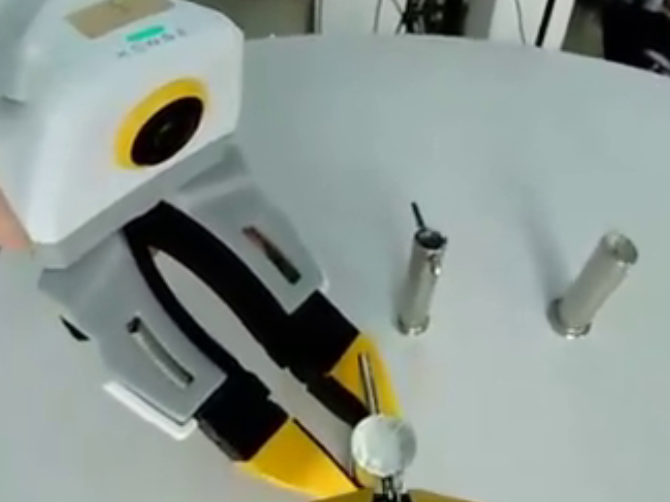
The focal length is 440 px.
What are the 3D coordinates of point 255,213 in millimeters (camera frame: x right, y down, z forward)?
(-28, -13, 155)

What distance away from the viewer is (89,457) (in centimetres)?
16.9

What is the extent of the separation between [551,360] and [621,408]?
4.8 cm

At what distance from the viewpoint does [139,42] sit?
0.081m

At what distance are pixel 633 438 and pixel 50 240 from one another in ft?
0.832

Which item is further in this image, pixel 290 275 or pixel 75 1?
pixel 290 275

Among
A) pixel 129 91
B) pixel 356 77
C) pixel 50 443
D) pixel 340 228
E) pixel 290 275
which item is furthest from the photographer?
pixel 356 77

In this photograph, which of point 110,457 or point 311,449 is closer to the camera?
point 311,449

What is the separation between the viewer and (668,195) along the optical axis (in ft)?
0.967

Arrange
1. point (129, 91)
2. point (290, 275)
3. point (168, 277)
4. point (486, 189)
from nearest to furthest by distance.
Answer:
point (129, 91)
point (290, 275)
point (168, 277)
point (486, 189)

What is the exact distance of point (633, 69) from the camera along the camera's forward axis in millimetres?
478

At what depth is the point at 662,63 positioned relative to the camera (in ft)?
5.403

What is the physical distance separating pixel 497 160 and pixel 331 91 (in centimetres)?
15.5

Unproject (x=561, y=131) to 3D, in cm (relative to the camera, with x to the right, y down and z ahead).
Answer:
(19.7, -11.1, 34.3)

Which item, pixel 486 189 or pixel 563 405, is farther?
pixel 486 189

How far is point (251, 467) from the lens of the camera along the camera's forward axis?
11.8cm

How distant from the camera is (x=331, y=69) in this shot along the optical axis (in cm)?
40.0

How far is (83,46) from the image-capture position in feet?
0.253

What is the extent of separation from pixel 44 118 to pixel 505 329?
0.216 metres

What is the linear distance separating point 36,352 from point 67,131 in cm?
19.2

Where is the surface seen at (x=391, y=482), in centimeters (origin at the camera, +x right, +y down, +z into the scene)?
(1.6, 6.6, 11.3)

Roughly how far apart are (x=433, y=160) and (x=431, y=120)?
0.176 feet

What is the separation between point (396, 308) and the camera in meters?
0.223
